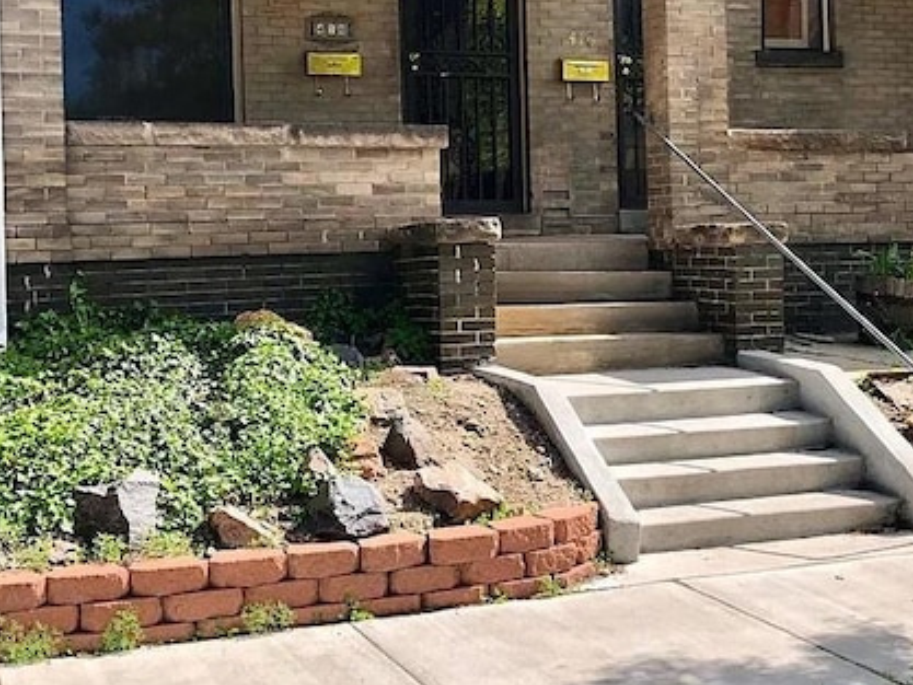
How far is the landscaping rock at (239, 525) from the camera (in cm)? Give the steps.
Opposite edges: (208, 531), (277, 532)
Actual size ≈ 27.3 cm
Size in the image = √((277 - 208)² + (532 - 531)²) = 69 px
Focal length ≈ 1460 px
Distance = focal length × actual size / size in the image = 1460 × 27.3 / 69 = 577.7 cm
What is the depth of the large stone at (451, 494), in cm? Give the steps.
Opposite edges: (419, 468), (487, 516)
Actual size ≈ 36.1 cm
Size in the image = √((487 - 419)² + (516 - 468)²) = 83 px
Distance = focal length × actual size / size in the image = 1460 × 36.1 / 83 = 635.0 cm
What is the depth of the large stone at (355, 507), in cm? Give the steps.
Opposite edges: (310, 507), (387, 507)
Actual size ≈ 31.5 cm
Size in the image = 387 - 310 = 77 px
Distance = focal length × actual size / size in the image = 1460 × 31.5 / 77 = 597.3 cm
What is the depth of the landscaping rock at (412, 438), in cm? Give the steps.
Opposite edges: (407, 414), (408, 471)
Actual size ≈ 26.4 cm
Size in the image = √((408 - 407)² + (471 - 414)²) = 57 px
Distance = focal length × actual size / size in the image = 1460 × 26.4 / 57 = 676.2 cm
